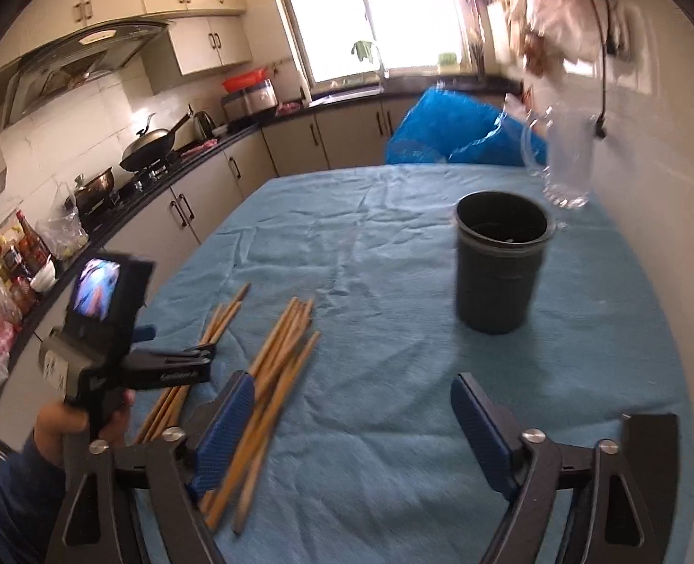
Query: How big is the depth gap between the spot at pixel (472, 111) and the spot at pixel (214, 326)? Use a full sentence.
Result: How much farther the spot at pixel (472, 111) is than the spot at pixel (214, 326) from the camera: 0.327 meters.
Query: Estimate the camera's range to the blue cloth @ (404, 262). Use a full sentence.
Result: Relative to the camera, the blue cloth @ (404, 262) sits at a depth of 0.327 meters.
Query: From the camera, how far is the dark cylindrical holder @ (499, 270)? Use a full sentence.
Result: By my estimate, the dark cylindrical holder @ (499, 270) is 0.184 meters from the camera.
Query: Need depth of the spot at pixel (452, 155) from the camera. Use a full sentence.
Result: The z-distance from the camera to the spot at pixel (452, 155) is 0.549 meters.
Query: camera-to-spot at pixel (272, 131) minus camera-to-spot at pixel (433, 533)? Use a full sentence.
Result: The front-to-back separation from the spot at pixel (433, 533) back to the spot at pixel (272, 131) is 1.378 meters.
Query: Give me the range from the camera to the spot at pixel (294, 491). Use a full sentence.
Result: From the viewpoint of this photo, the spot at pixel (294, 491) is 0.165 meters away.
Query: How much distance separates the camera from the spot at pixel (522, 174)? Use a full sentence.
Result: From where the picture was taken, the spot at pixel (522, 174) is about 0.439 meters away.
